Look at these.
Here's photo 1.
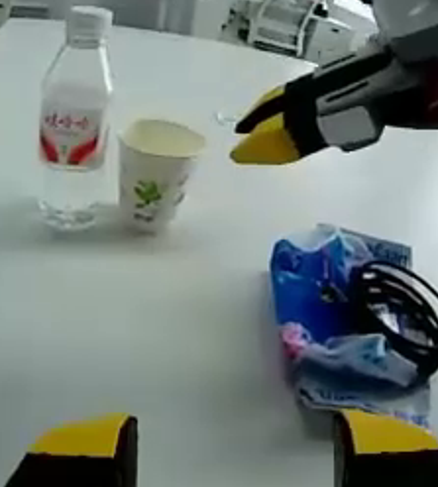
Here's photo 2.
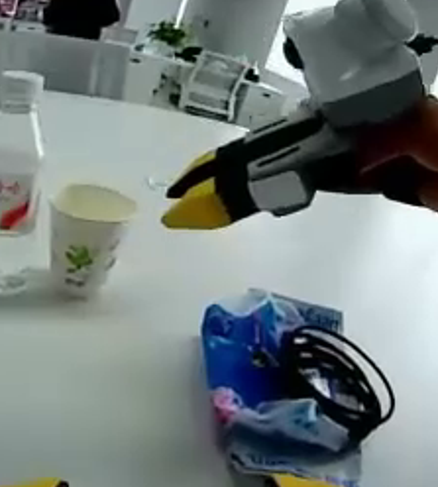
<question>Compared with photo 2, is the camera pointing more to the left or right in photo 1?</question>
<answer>left</answer>
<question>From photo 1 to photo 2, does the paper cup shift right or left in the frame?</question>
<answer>left</answer>
